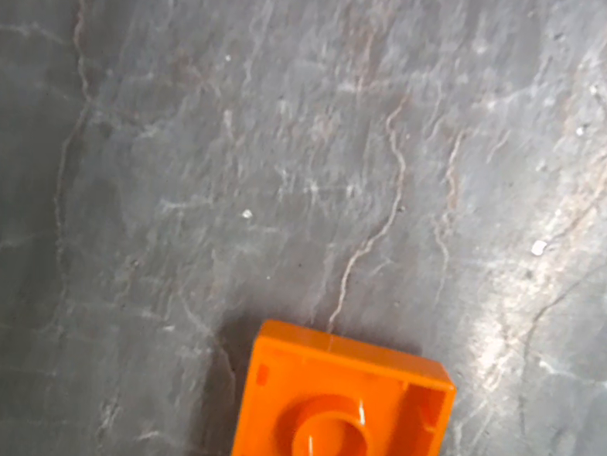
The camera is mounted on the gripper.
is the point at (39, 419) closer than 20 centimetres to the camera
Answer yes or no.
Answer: yes
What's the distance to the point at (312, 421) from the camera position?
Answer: approx. 7.9 centimetres
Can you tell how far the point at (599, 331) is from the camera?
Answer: approx. 8.8 centimetres
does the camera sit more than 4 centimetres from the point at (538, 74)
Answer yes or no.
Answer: yes
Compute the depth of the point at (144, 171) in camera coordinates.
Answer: approx. 8.9 centimetres
